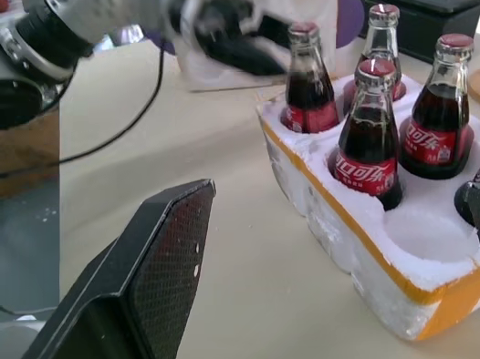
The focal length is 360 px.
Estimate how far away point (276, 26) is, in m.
0.359
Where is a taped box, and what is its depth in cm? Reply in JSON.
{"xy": [412, 258], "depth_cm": 22.4}
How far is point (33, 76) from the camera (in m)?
0.337
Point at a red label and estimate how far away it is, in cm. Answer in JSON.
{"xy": [374, 180], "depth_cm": 27.6}
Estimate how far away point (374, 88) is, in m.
0.250
